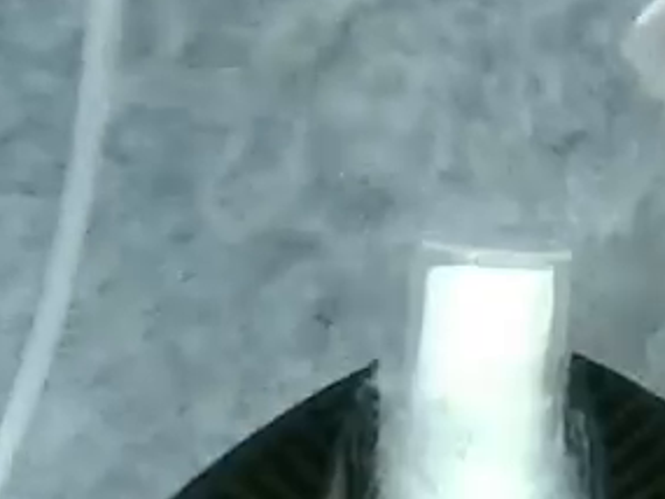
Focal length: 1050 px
Q1. Length of the straight line joining the spot at pixel (159, 409) and the spot at pixel (388, 462) in cm? Digits only.
A1. 5.2

Q2. The spot at pixel (159, 409) or the spot at pixel (78, 54), which one's closer?
A2. spot at pixel (78, 54)

Q3. How far is the spot at pixel (388, 462) from me, looking through this camera in cm? Digits only.
A3. 12.4

Q4. Camera distance of the spot at pixel (92, 204) in cm? Digits only.
A4. 15.1

Q5. Judge whether the spot at pixel (281, 297) lies more than 10 cm away from the camera.
A5. Yes.

Q6. So how far away from us is the spot at pixel (367, 285) in this picture in cm? Digits only.
A6. 15.2

